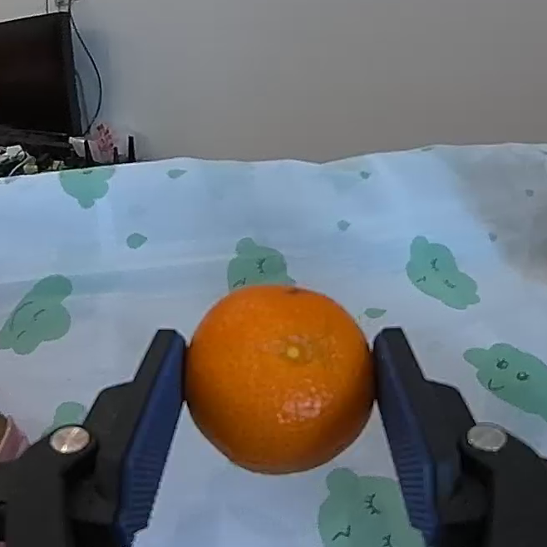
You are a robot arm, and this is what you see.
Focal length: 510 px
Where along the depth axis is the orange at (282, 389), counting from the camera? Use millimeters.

about 99 mm

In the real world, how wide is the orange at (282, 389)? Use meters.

about 0.042 m

